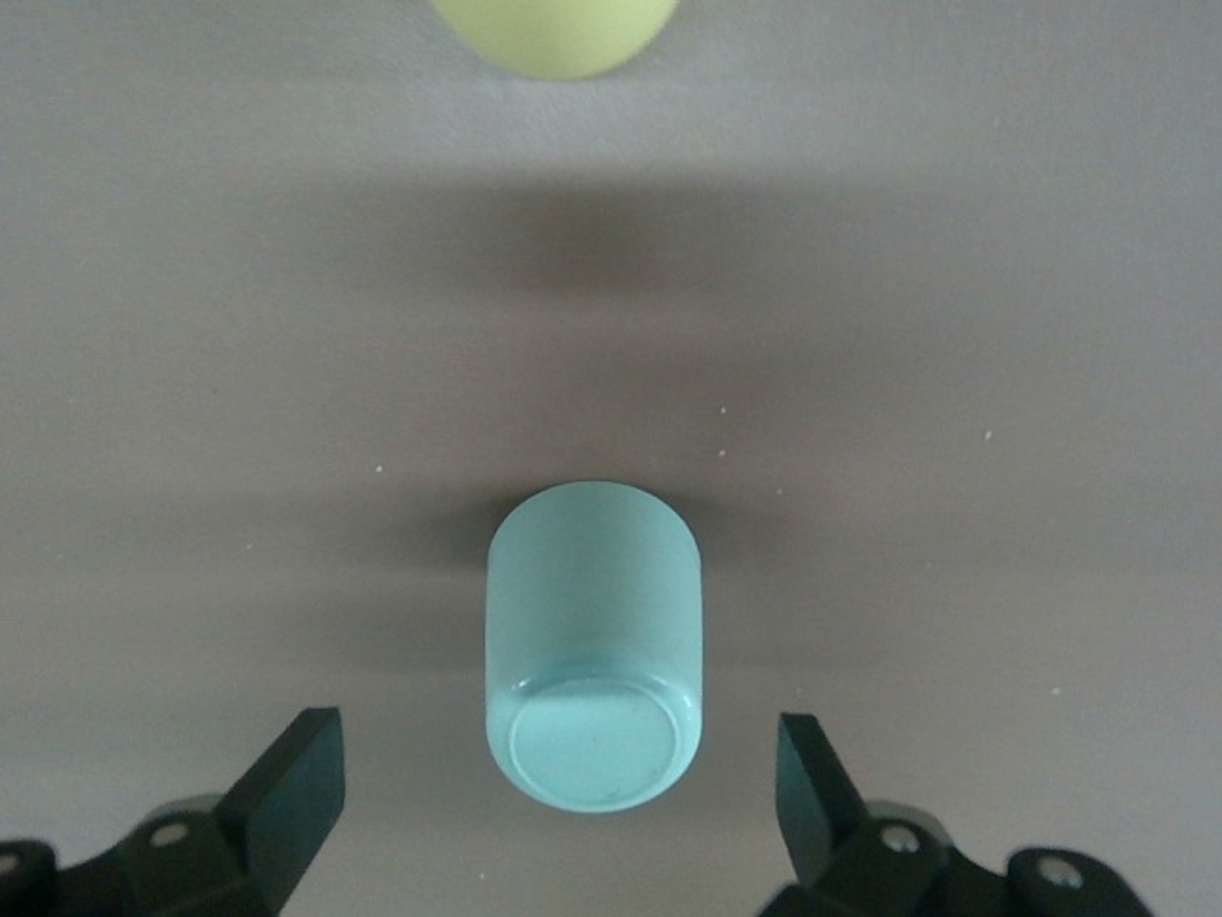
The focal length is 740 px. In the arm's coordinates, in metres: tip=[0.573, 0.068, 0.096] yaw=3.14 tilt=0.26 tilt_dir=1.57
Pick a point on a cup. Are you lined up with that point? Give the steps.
Cup: pixel (594, 640)
Where the gripper would land: (570, 674)
Gap right in the image ≈ 0.006 m
Gap up in the image ≈ 0.005 m
Image right, in the arm's axes = (cos(yaw), sin(yaw)) = (cos(3.14), sin(3.14)) = (-1.000, 0.002)
Image up, in the arm's axes = (-sin(yaw), cos(yaw)) = (-0.002, -1.000)
Move = gap right × image right + gap up × image up = 0.006 × (-1.000, 0.002) + 0.005 × (-0.002, -1.000) = (-0.006, -0.005) m
Goal = tip + move = (0.573, 0.068) + (-0.006, -0.005) = (0.567, 0.063) m
Length of the move = √((-0.006)² + (-0.005)²) = 0.008 m
Lined up (within 0.02 m)? 0.008 < 0.02, so yes
